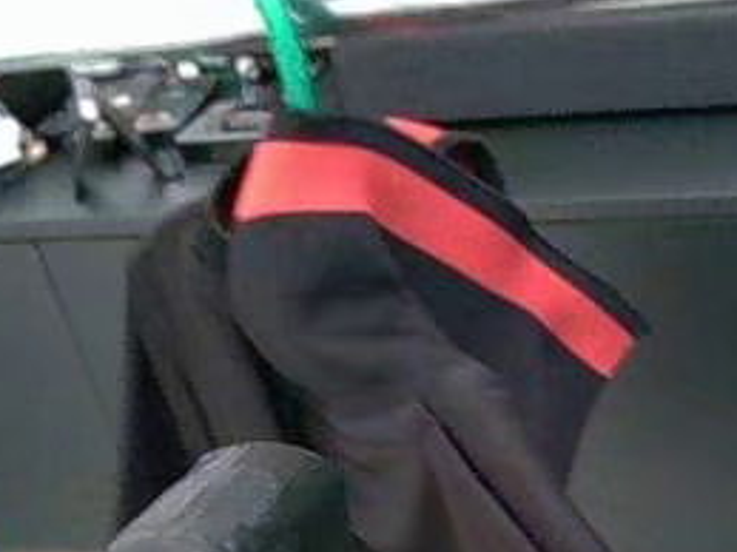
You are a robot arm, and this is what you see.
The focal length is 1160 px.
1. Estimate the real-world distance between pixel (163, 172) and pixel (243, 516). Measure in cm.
Roughly 85.2 centimetres.
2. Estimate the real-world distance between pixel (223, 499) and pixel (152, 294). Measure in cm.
Roughly 20.4 centimetres.
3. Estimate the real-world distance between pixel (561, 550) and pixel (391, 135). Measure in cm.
Roughly 9.6 centimetres.
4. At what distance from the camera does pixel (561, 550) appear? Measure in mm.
The camera is 207 millimetres from pixel (561, 550).
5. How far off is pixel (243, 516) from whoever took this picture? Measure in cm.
It's roughly 8.2 centimetres from the lens.
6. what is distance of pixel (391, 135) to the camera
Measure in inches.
9.9 inches or so.
